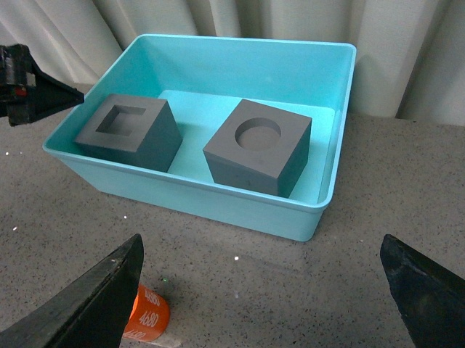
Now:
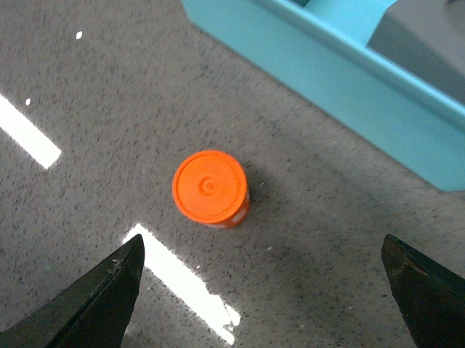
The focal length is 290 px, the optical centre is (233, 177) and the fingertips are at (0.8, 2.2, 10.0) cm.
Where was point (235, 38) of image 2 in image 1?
[128, 193]
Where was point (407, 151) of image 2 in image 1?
[269, 226]
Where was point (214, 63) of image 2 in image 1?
[122, 213]
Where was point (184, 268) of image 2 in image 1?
out of view
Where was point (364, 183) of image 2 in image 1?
[250, 258]
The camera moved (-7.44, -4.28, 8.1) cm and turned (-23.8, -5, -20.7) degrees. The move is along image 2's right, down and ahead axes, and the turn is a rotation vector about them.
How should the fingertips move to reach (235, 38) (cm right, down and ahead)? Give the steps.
Match in image 1: (128, 193)
Lens distortion: small
With the camera's turn undone = (128, 193) rotated by (23.8, 5, 20.7) degrees = (171, 34)
Parallax in x = 171 - 235 = -64 px
Pixels from centre = 171 - 233 = -62 px
Depth = (focal length × move right - pixels from centre × move ahead) / parallax = (290 × (-7.44) - (-62) × 8.1) / (-64) = (-2157.6 - (-502.2)) / (-64) = -1655.4 / (-64) = 25.9 cm
Right of the camera = (x - centre x) × depth / focal length = (235 - 233) × 25.9 / 290 = 0.2 cm
Down from the camera = (y - centre y) × depth / focal length = (38 - 177) × 25.9 / 290 = -12.4 cm
Offset = (right, down, depth) - fingertips = (0.2, -12.4, 25.9) - (0.8, 2.2, 10.0) = (-0.6, -14.6, 15.9) cm
Is that point where the fingertips would close? no
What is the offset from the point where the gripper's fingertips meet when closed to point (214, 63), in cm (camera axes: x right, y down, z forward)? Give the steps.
Match in image 1: (122, 213)
Lens distortion: small
With the camera's turn undone = (122, 213) rotated by (23.8, 5, 20.7) degrees = (161, 54)
Parallax in x = 161 - 214 = -53 px
Pixels from centre = 161 - 233 = -72 px
Depth = (focal length × move right - pixels from centre × move ahead) / parallax = (290 × (-7.44) - (-72) × 8.1) / (-53) = (-2157.6 - (-583.2)) / (-53) = -1574.4 / (-53) = 29.7 cm
Right of the camera = (x - centre x) × depth / focal length = (214 - 233) × 29.7 / 290 = -1.9 cm
Down from the camera = (y - centre y) × depth / focal length = (63 - 177) × 29.7 / 290 = -11.7 cm
Offset = (right, down, depth) - fingertips = (-1.9, -11.7, 29.7) - (0.8, 2.2, 10.0) = (-2.7, -13.9, 19.7) cm
Is that point where the fingertips would close? no
